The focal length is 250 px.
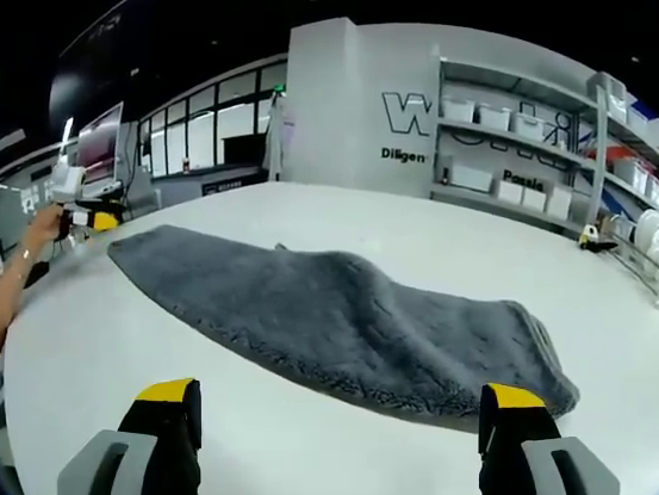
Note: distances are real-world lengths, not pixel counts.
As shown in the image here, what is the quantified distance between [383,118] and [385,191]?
0.798 m

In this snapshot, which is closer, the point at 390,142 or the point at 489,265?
the point at 489,265

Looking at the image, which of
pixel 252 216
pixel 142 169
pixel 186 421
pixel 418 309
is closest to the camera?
pixel 186 421

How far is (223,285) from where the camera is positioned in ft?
0.917

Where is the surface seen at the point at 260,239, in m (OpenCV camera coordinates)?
(-0.127, -0.017, 0.452)

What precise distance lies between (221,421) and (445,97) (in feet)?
7.612

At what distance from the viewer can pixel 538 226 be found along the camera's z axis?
1.893m

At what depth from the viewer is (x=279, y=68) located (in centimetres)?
309.7

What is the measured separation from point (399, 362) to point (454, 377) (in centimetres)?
4.5

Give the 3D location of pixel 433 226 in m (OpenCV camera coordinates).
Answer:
(0.254, -0.056, 0.584)

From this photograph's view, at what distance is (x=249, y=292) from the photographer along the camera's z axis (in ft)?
0.871

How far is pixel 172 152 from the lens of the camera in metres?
4.608

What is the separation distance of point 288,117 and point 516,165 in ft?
8.066

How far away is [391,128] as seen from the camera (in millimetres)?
2373

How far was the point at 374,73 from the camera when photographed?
7.213 ft

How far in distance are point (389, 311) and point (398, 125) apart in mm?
2587

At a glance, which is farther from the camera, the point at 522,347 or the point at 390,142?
the point at 390,142

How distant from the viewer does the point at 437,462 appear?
0.331ft

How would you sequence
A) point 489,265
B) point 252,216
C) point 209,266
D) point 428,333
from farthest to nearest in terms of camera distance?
1. point 252,216
2. point 489,265
3. point 209,266
4. point 428,333

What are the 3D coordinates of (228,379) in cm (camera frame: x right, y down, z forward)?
(-7.9, 9.9, 16.3)

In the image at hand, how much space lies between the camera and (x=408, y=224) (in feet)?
1.890

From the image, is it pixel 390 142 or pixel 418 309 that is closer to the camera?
pixel 418 309

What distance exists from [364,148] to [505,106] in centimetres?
161.3
